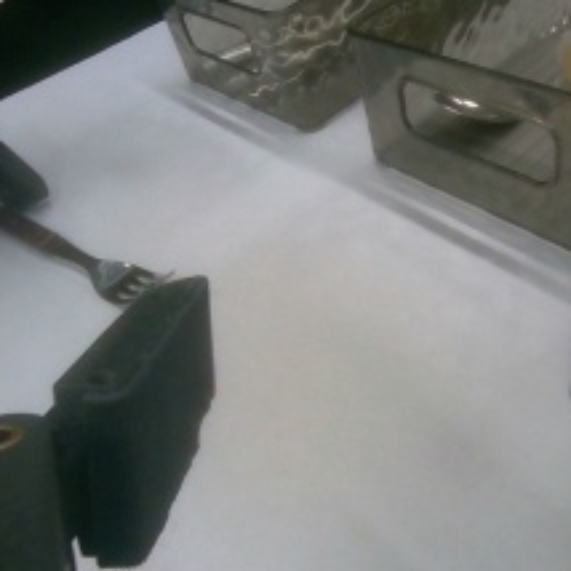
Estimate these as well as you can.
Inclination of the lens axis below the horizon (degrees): 45 deg
